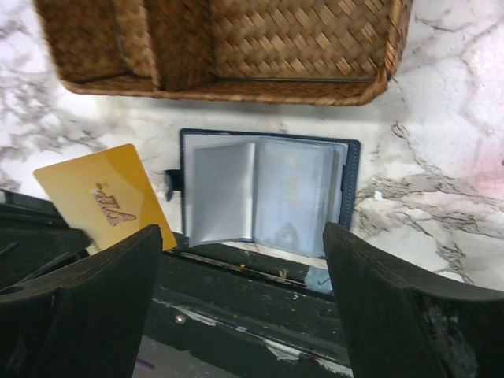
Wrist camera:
(1) Which way should the end effector shift to line up with the gold credit card at (100, 190), left or right?
Solution: left
(2) How far to go forward till I'm level with the gold credit card at (100, 190)? Spell it out.
Solution: thirty-eight millimetres
(3) tool tip to the brown wicker divided tray at (273, 51), distance please
Spell it out.
Solution: one hundred sixty-three millimetres
